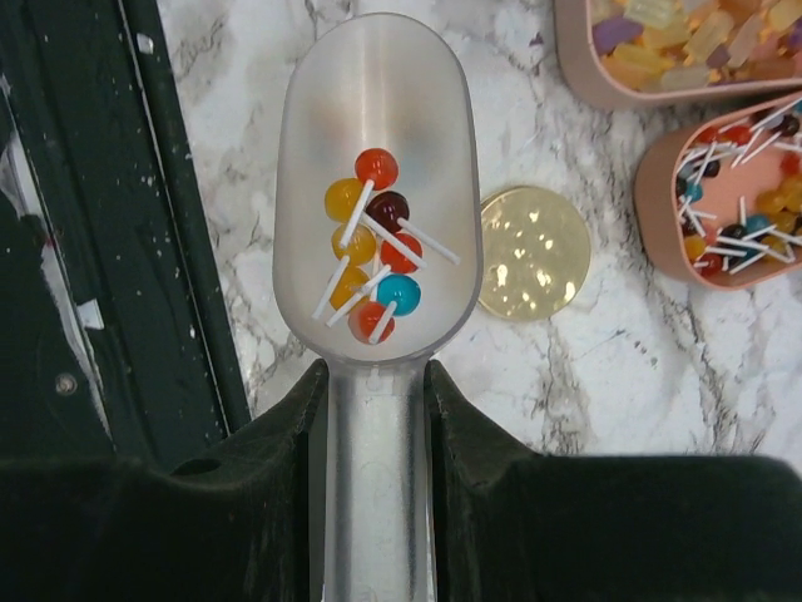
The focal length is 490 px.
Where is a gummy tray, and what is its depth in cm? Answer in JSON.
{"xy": [592, 84], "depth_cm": 27.4}
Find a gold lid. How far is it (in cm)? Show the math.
Position in the image: (535, 235)
Opposite edges: (533, 319), (537, 188)
Size in the image = √((537 − 533)² + (319 − 188)²) = 131 px
Real size ≈ 8.2 cm
Depth = focal length × real size ÷ size in the image = 490 × 8.2 ÷ 131 = 30.7 cm
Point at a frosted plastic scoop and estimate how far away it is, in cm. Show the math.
Position in the image: (380, 84)
Opposite edges: (280, 307), (473, 307)
Size in the image = 473 − 280 = 193 px
Real size ≈ 5.1 cm
Depth = focal length × real size ÷ size in the image = 490 × 5.1 ÷ 193 = 12.9 cm
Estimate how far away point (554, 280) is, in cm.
31.0
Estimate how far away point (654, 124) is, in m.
0.314
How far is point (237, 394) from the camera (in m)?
0.299
